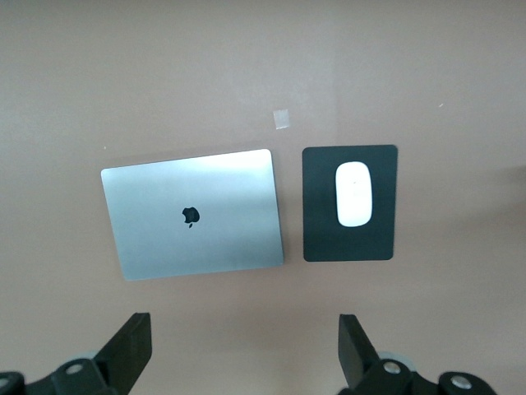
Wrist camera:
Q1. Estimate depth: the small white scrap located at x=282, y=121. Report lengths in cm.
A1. 53.9 cm

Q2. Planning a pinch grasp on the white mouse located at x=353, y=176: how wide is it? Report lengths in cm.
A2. 6.2 cm

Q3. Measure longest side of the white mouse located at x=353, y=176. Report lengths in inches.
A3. 4.5 in

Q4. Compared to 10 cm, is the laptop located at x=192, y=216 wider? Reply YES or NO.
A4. YES

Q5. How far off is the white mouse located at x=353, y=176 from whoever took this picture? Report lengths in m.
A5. 0.551 m

